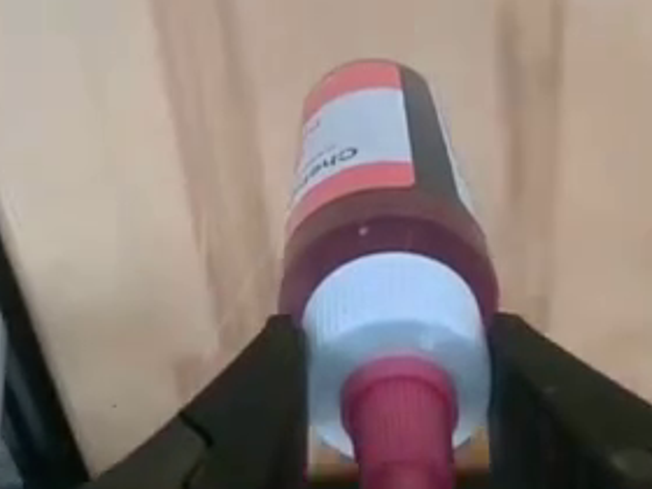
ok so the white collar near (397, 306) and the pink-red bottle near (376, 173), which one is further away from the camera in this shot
pink-red bottle

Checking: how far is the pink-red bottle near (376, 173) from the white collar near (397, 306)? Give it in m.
0.029

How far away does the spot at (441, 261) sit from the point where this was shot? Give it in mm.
102

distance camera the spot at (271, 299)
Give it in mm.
268

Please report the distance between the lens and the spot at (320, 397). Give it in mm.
98

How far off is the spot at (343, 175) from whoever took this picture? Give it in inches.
4.7

